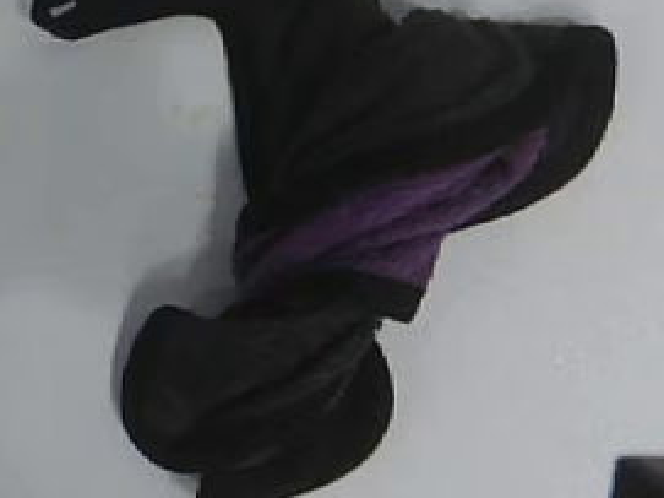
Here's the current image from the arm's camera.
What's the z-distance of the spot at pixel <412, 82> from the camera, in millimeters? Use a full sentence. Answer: The z-distance from the camera to the spot at pixel <412, 82> is 249 mm.
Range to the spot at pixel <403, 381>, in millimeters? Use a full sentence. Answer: The distance between the lens and the spot at pixel <403, 381> is 284 mm.
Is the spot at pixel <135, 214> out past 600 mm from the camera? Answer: No
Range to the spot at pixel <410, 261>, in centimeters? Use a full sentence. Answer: From the viewpoint of this photo, the spot at pixel <410, 261> is 25.1 cm away.
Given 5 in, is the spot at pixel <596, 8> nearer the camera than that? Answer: No
